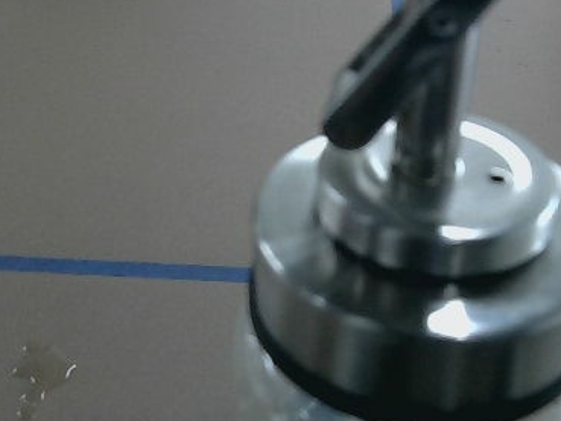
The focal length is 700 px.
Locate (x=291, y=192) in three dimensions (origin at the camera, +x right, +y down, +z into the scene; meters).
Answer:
(0.002, -0.003, 0.103)

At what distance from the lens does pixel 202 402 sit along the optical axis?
0.274m

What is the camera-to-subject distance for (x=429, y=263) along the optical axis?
0.087m

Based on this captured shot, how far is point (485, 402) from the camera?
0.288ft

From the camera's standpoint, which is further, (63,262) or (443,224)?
(63,262)

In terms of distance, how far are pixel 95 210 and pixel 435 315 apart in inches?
12.11

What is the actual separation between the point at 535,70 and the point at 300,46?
0.572 feet

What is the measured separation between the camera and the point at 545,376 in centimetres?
8.9

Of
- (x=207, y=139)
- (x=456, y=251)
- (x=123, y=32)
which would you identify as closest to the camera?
(x=456, y=251)

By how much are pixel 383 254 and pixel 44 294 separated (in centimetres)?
26.4

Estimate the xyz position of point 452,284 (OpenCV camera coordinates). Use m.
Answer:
(0.022, 0.010, 0.088)

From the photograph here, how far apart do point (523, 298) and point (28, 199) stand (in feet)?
1.092

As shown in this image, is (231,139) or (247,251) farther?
(231,139)

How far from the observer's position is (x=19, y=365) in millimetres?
290

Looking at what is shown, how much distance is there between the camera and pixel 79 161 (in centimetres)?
40.6

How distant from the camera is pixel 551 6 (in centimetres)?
60.5

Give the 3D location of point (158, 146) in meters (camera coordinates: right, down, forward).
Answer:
(-0.069, -0.036, 0.420)

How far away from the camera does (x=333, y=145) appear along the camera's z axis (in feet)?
0.312

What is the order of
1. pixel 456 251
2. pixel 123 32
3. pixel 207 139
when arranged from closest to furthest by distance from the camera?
1. pixel 456 251
2. pixel 207 139
3. pixel 123 32

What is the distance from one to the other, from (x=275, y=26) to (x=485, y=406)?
49.9 centimetres

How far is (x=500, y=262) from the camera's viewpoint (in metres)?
0.088

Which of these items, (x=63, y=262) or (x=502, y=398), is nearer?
(x=502, y=398)

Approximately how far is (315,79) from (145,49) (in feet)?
0.412
